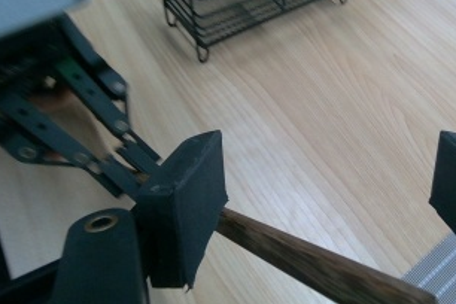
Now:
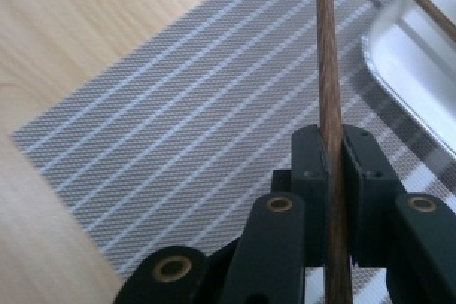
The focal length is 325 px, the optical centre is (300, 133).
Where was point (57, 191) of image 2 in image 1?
out of view
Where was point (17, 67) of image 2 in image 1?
out of view
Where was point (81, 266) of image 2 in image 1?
out of view
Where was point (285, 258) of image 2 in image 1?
on the gripper
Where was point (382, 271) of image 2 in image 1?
out of view
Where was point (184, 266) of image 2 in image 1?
on the gripper
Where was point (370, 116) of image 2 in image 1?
out of view
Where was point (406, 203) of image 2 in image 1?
on the gripper
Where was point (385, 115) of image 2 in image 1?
out of view
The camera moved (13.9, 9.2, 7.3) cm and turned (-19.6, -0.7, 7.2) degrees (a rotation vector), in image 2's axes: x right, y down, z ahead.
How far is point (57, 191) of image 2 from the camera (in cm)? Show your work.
Match in image 1: out of view, so can't triangulate
Estimated depth ≈ 15.8 cm
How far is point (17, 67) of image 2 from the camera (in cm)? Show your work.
Match in image 1: out of view, so can't triangulate
Estimated depth ≈ 17.1 cm
